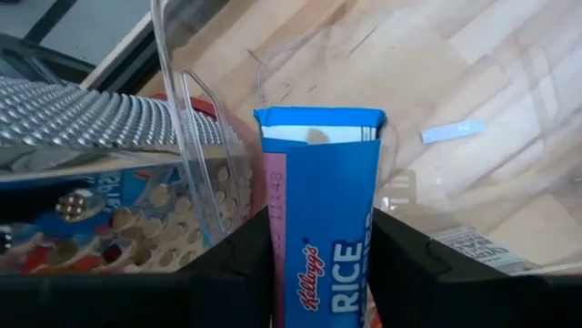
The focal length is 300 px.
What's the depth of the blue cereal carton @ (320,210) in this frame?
About 67 mm.

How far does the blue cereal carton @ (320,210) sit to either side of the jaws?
4 mm left.

